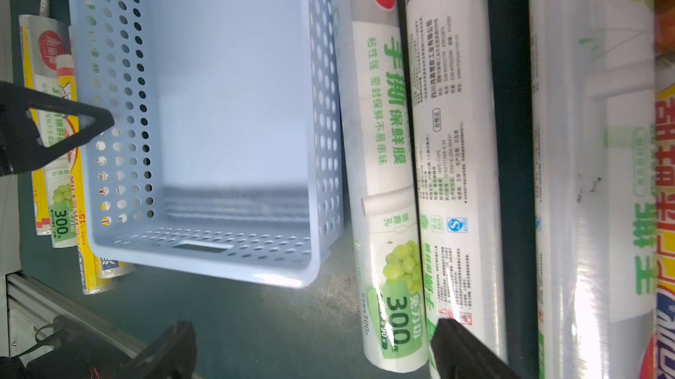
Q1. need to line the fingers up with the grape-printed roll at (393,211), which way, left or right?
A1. right

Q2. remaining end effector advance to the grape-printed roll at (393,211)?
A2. 0.096m

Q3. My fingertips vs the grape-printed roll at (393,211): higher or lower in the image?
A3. lower

